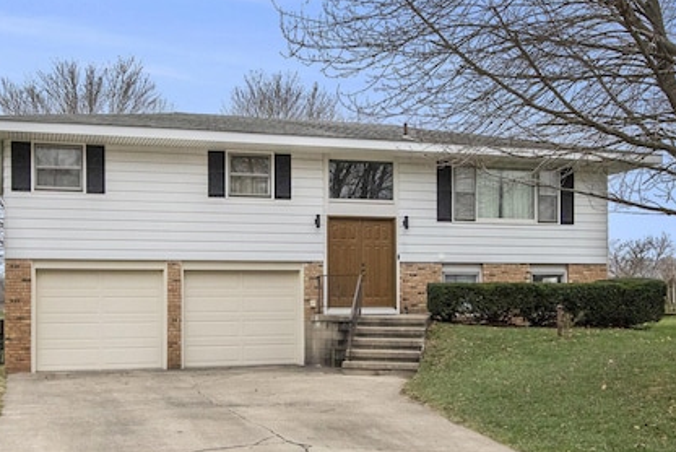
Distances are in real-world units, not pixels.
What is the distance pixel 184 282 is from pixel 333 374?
3.66m

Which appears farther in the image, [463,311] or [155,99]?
[155,99]

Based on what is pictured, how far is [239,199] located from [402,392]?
19.5 feet

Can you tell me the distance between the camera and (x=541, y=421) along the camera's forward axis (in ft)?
28.7

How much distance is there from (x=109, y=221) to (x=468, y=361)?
6.96m

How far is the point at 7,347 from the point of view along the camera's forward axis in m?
14.3

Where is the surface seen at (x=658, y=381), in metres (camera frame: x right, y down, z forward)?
(3.94, 1.91, 10.27)

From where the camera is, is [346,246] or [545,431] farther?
[346,246]

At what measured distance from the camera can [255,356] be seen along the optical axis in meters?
15.9

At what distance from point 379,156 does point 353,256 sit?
6.75 feet

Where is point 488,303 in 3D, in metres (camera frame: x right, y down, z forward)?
(2.81, 1.45, 15.58)

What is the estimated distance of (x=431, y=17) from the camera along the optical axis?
730 centimetres

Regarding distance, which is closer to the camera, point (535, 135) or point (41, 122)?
point (535, 135)

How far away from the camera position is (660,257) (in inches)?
1674

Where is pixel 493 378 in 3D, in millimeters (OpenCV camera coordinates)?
(2110, 2072, 11257)

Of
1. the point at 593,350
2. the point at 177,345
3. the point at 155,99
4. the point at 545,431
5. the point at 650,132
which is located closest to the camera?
the point at 650,132

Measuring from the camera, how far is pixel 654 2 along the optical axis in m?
7.11

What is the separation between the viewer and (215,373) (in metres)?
14.4

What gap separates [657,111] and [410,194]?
9237 millimetres

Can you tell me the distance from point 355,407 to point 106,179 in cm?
723

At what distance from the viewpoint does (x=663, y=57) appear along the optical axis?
6.46m

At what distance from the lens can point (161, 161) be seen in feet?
50.6

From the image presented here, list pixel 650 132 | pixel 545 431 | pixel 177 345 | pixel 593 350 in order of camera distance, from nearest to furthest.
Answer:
pixel 650 132, pixel 545 431, pixel 593 350, pixel 177 345
